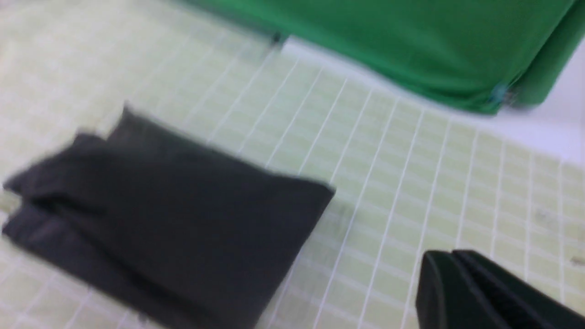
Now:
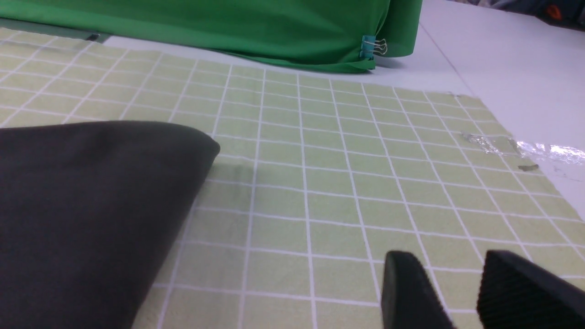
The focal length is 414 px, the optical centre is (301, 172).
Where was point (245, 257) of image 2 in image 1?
[329, 279]
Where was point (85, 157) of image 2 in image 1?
[256, 194]
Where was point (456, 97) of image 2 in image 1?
[562, 163]
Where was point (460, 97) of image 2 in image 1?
[567, 165]
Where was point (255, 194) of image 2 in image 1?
[349, 231]
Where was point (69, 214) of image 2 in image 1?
[244, 235]
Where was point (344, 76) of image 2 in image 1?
[464, 118]
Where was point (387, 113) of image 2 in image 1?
[483, 172]
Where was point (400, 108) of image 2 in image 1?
[498, 167]
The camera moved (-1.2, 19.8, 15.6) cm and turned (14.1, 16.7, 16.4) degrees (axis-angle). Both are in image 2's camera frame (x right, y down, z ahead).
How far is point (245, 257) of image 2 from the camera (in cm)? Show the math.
Same point in image 1: (329, 279)
Lens distortion: small
With the camera's turn undone = (329, 279) rotated by (-14.1, -16.7, -16.4) degrees = (253, 403)
Disparity in y = 403 − 257 = 146 px
Pixels from centre = 403 − 172 = 231 px
Depth = (focal length × move down − pixels from centre × move ahead) / disparity = (414 × 19.8 − 231 × 15.6) / 146 = (8197.2 − 3603.6) / 146 = 4593.6 / 146 = 31.5 cm
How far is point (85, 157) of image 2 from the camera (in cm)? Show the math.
Same point in image 1: (256, 194)
Lens distortion: small
With the camera's turn undone = (256, 194) rotated by (-14.1, -16.7, -16.4) degrees = (147, 337)
Disparity in y = 337 − 157 = 180 px
Pixels from centre = 337 − 172 = 165 px
Depth = (focal length × move down − pixels from centre × move ahead) / disparity = (414 × 19.8 − 165 × 15.6) / 180 = (8197.2 − 2574) / 180 = 5623.2 / 180 = 31.2 cm
